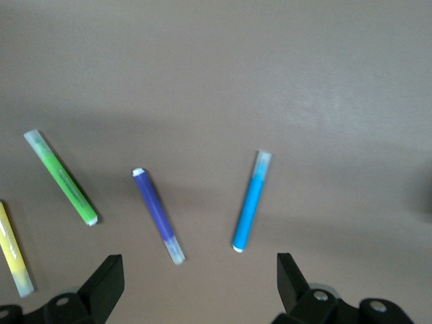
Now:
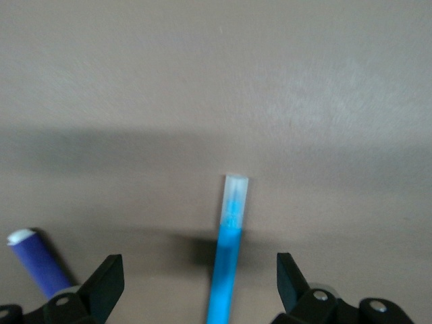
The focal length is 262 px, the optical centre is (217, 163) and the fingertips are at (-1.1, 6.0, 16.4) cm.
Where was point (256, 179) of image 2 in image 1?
[275, 155]
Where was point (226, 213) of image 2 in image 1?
[256, 171]
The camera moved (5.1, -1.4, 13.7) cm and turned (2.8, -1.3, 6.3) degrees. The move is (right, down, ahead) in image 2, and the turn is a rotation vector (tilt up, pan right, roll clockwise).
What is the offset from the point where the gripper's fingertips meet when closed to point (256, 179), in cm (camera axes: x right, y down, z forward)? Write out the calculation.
Match in image 1: (275, 155)
Lens distortion: small
Corrected for the turn = (275, 155) rotated by (-2.8, 1.3, -6.3) degrees = (281, 161)
Parallax in x = 281 - 256 = 25 px
Pixels from centre = 281 - 217 = 64 px
Depth = (focal length * move right - pixels from centre * move ahead) / parallax = (262 * 5.1 - 64 * 13.7) / 25 = (1336.2 - 876.8) / 25 = 459.4 / 25 = 18.4 cm
Right of the camera = (x - centre x) * depth / focal length = (256 - 217) * 18.4 / 262 = 2.7 cm
Down from the camera = (y - centre y) * depth / focal length = (179 - 163) * 18.4 / 262 = 1.1 cm
From the fingertips = (right, down, depth) - fingertips = (2.7, 1.1, 18.4) - (-1.1, 6.0, 16.4) = (3.8, -4.9, 2.0) cm
Would closing now pinch that exact spot? no
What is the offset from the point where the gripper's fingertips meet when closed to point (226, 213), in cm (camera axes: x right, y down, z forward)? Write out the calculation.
Match in image 1: (256, 171)
Lens distortion: small
Corrected for the turn = (256, 171) rotated by (-2.8, 1.3, -6.3) degrees = (264, 179)
Parallax in x = 264 - 226 = 38 px
Pixels from centre = 264 - 217 = 47 px
Depth = (focal length * move right - pixels from centre * move ahead) / parallax = (262 * 5.1 - 47 * 13.7) / 38 = (1336.2 - 643.9) / 38 = 692.3 / 38 = 18.2 cm
Right of the camera = (x - centre x) * depth / focal length = (226 - 217) * 18.2 / 262 = 0.6 cm
Down from the camera = (y - centre y) * depth / focal length = (213 - 163) * 18.2 / 262 = 3.5 cm
From the fingertips = (right, down, depth) - fingertips = (0.6, 3.5, 18.2) - (-1.1, 6.0, 16.4) = (1.7, -2.5, 1.8) cm
Would closing now pinch that exact spot? no
